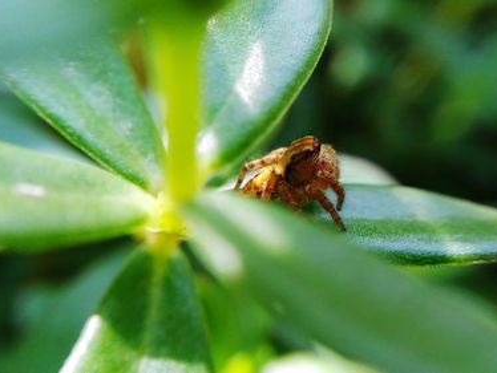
Q1. Estimate the true distance between the surface at [312, 158] and the plant stem near [180, 101]. (Unit: cm) Answer in JSON.
A1. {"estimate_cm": 2.6}

Q2. Can you tell me which is farther away, the plant stem near [180, 101] or the brown spider near [297, 175]? Answer in JSON.
A2. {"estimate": "brown spider"}

Q3. What is the distance between the green leaf near [443, 227] and the brown spider near [297, 175], measured point to point? (Unit: cm) Answer in JSON.
A3. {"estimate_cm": 1.4}

Q4. Q: distance between the surface at [218, 207] and the surface at [261, 268]? (Unit: cm) Answer in JSON.
A4. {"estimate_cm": 0.7}

Q5. Where along the depth axis is the green leaf near [443, 227], counting from the camera? (Unit: cm) Answer in JSON.
A5. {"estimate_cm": 10.8}

Q6. The surface at [312, 158] closer than 20 cm to the lens? Answer in JSON.
A6. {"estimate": true}

